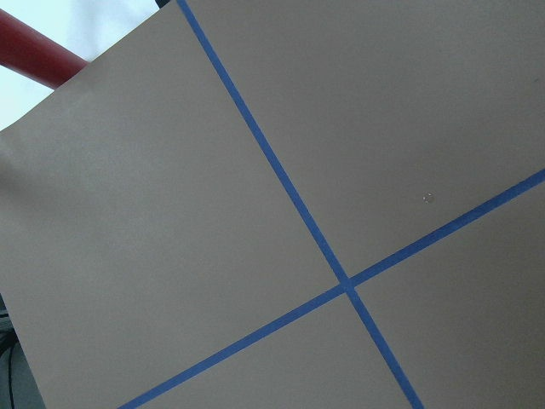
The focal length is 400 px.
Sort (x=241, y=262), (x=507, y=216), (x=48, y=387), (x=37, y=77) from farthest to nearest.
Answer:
(x=37, y=77), (x=48, y=387), (x=241, y=262), (x=507, y=216)

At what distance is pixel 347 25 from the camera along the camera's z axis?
0.431 meters

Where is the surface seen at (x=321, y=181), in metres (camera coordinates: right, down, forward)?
(0.052, -0.028, 0.424)

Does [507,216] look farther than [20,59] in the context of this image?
No

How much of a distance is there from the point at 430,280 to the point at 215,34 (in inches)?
14.39

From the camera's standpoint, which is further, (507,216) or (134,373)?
(134,373)

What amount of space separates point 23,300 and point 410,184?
495 millimetres

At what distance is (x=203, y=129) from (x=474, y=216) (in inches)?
12.03

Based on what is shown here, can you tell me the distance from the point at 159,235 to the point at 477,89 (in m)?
0.376

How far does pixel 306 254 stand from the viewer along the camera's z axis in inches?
16.60

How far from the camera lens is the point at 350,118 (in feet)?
1.384

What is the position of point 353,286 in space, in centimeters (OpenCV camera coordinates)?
(8.3, 8.2, 40.6)

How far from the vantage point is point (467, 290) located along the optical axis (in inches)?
14.94

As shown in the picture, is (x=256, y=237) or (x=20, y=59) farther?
(x=20, y=59)

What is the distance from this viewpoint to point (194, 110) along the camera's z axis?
1.540 feet

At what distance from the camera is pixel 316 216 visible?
1.386ft

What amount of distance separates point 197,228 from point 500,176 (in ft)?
1.045

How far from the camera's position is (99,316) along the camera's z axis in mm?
479

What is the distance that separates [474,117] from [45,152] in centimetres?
51.4

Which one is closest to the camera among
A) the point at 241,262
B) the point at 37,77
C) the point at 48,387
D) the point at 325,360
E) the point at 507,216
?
the point at 507,216

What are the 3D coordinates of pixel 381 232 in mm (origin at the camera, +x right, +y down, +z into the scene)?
(111, 26, 404)

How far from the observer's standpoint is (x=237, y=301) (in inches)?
17.20

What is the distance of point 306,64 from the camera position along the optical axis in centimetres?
43.9
